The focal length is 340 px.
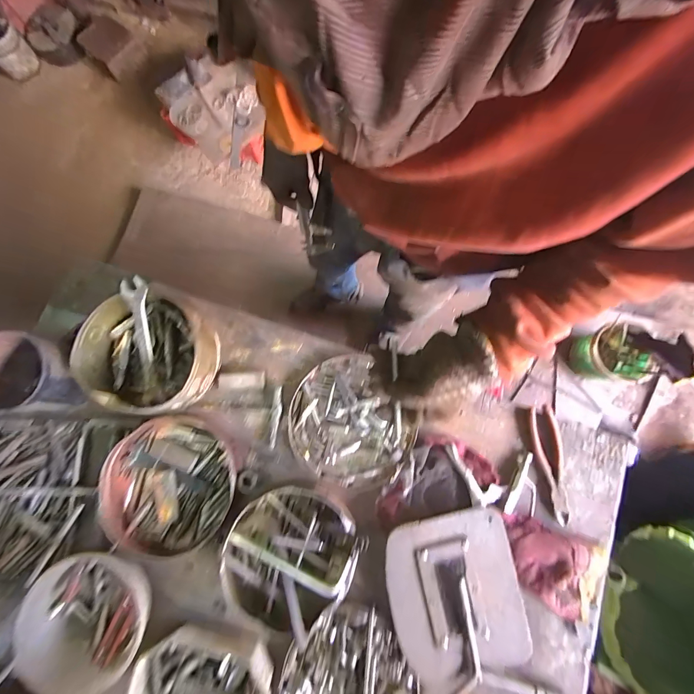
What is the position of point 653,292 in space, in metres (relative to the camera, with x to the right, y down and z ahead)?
(0.279, -0.050, 0.306)

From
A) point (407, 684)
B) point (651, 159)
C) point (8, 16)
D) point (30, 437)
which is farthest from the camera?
point (8, 16)

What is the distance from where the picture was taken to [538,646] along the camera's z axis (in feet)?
1.553

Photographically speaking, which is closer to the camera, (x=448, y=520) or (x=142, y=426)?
(x=448, y=520)

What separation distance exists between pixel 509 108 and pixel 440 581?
0.542 m

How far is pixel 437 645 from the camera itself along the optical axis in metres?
0.463

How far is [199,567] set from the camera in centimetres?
51.0

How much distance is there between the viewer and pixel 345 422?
0.548 metres

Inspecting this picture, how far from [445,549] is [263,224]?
4.197 feet

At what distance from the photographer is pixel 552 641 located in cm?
47.3

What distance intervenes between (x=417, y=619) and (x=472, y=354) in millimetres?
384

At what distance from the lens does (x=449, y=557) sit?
47.5cm

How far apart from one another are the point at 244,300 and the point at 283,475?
83.3 centimetres

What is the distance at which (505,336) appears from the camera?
14.22 inches

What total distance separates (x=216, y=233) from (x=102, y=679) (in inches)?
50.09

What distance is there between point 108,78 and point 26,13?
0.317 metres

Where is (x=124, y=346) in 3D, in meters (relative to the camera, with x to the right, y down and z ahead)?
(-0.367, 0.000, 0.555)

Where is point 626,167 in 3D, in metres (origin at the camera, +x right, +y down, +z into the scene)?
(0.144, -0.093, 0.173)

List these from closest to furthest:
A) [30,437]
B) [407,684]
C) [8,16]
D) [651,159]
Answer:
1. [651,159]
2. [407,684]
3. [30,437]
4. [8,16]

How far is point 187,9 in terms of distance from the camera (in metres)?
1.500

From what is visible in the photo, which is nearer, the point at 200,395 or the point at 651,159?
the point at 651,159

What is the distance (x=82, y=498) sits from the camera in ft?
1.707

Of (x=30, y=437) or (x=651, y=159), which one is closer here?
(x=651, y=159)
